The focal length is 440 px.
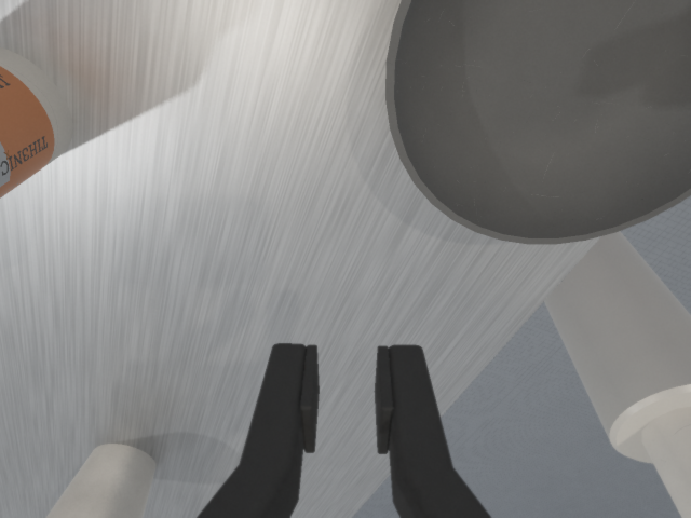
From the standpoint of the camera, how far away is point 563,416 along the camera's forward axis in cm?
185.6

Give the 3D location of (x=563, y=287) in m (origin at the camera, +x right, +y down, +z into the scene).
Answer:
(0.186, 0.025, 0.374)

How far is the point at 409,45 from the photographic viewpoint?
155 millimetres

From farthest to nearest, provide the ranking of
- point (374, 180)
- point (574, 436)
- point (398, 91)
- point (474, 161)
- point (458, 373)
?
1. point (574, 436)
2. point (458, 373)
3. point (374, 180)
4. point (474, 161)
5. point (398, 91)

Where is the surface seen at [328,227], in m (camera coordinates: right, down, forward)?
(-0.009, -0.017, 0.229)

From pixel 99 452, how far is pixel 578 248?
0.39m

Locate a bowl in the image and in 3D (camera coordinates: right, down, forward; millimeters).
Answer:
(543, 112), at (84, -62, 185)

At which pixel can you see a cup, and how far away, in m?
(108, 485), 0.337 m

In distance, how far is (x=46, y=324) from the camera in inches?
11.16

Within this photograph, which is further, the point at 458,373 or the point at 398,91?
the point at 458,373

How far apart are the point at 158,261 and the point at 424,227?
0.492 ft

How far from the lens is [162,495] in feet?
1.37

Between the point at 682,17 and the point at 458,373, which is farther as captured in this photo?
the point at 458,373

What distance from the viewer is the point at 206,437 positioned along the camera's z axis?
1.163ft

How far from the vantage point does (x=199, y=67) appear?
18.4 cm

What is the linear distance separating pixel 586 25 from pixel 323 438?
0.31m

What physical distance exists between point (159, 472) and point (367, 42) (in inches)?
15.50

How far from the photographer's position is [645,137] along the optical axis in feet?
0.59

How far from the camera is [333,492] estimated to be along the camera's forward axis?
399mm
